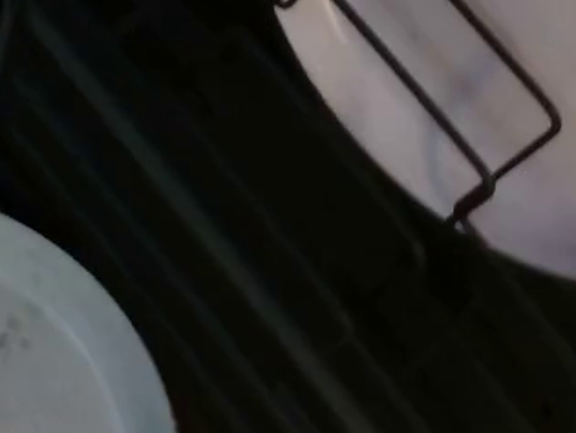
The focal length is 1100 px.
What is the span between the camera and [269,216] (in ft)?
1.308

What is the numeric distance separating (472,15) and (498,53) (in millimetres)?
15

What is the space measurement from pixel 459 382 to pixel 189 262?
0.358 ft

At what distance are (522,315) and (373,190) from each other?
72 mm

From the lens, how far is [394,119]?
1.324 feet

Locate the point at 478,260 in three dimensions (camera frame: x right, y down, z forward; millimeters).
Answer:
(71, 16, 424)

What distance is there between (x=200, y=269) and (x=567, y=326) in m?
0.146

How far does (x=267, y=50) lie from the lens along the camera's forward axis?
41.6 centimetres

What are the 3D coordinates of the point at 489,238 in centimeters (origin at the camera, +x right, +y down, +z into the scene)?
(6.9, 0.7, 38.8)

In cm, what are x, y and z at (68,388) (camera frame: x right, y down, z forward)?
(-7.1, 5.5, 35.6)

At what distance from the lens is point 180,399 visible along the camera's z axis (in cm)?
36.8

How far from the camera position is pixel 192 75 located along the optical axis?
0.405 m

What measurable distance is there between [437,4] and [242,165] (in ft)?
0.293

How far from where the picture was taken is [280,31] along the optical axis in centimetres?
41.9

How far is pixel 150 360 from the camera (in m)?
0.351

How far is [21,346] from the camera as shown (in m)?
0.353

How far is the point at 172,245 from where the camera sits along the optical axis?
37.9cm
